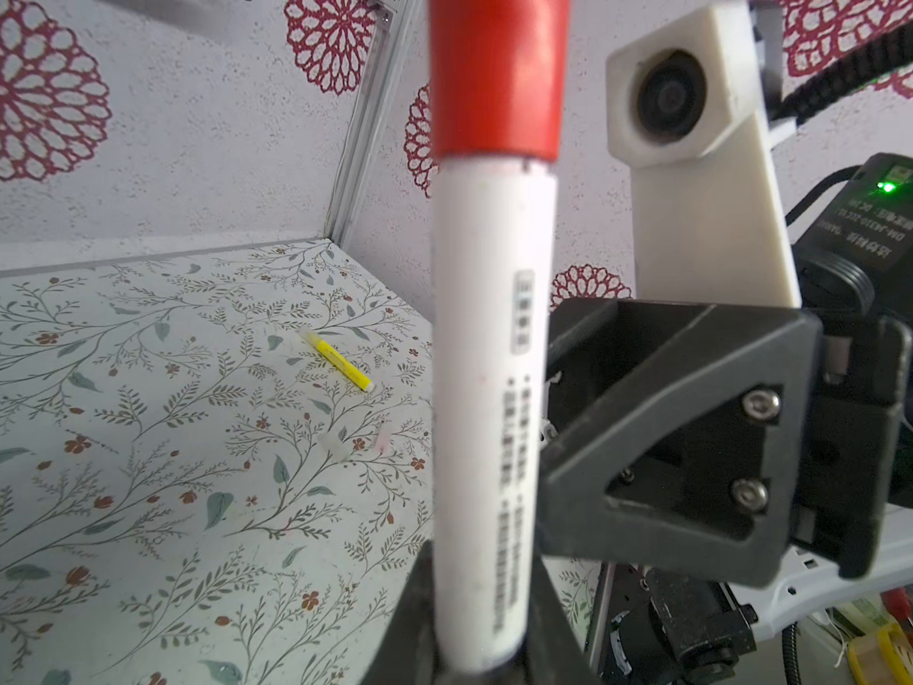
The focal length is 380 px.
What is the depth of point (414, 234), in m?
0.769
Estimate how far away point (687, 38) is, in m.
0.099
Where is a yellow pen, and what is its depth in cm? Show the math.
Pixel: (309, 335)
Endpoints: (301, 329), (371, 389)
Size in pixels = √((371 - 301)² + (389 - 329)²) = 92 px
True size ≈ 13.7 cm
Depth = focal length · true size / size in pixels = 380 · 13.7 / 92 = 56.6 cm
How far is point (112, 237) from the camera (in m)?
0.520
